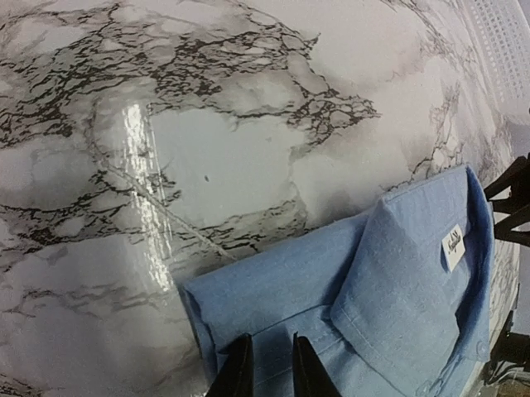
Which way should the camera pan to bring the light blue shirt at x=394, y=322 to the centre of the view, right or left?

right

Suppose a robot drags the small white label at x=453, y=241 a little to the left. Relative to the image, is that away from the centre or toward the centre?

toward the centre

